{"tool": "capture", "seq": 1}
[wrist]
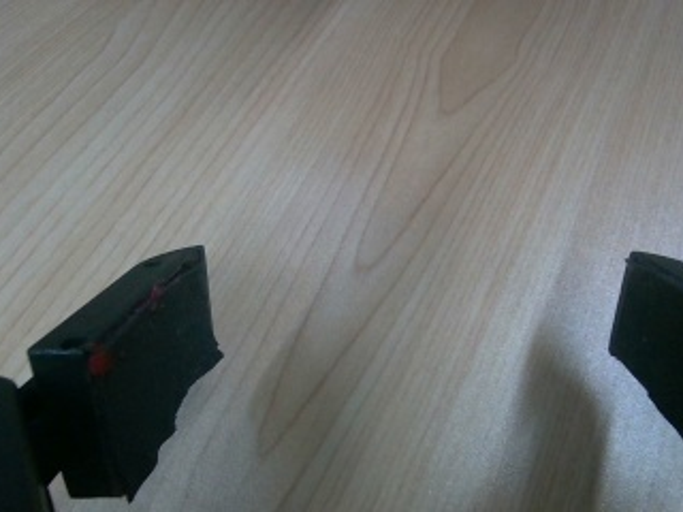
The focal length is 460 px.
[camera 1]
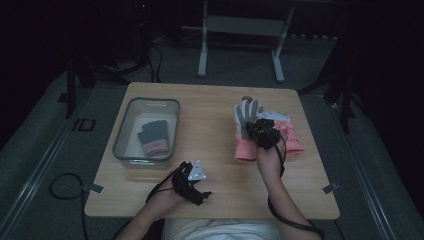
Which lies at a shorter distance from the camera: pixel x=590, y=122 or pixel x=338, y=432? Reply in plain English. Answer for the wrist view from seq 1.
That's pixel x=338, y=432.
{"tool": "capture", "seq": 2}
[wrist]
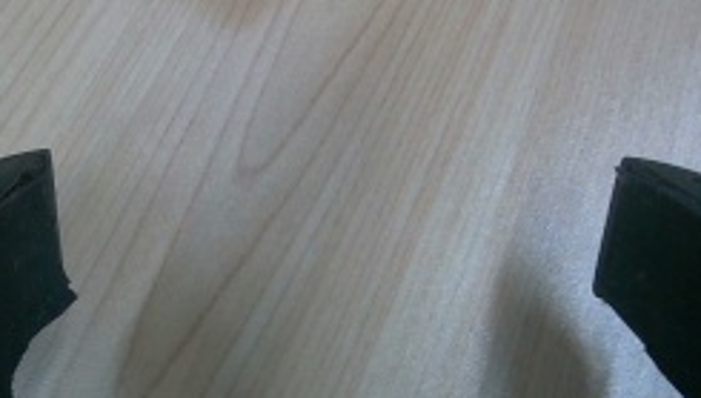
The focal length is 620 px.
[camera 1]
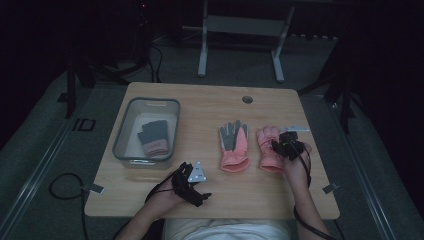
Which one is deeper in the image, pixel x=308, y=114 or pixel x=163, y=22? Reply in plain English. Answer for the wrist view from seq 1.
Pixel x=163, y=22 is the farther one.
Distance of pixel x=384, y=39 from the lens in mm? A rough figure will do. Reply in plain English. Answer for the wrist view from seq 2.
Looks like 135 millimetres.
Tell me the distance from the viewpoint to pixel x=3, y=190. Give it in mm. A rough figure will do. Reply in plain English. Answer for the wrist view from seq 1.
151 millimetres.
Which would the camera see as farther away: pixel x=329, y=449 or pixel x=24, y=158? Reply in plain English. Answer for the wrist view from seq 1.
Pixel x=24, y=158.
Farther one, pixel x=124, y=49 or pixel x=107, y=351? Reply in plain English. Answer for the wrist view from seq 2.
Pixel x=124, y=49 is the farther one.
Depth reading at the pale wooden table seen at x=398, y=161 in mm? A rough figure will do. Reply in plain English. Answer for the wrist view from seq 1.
Its depth is about 137 millimetres.
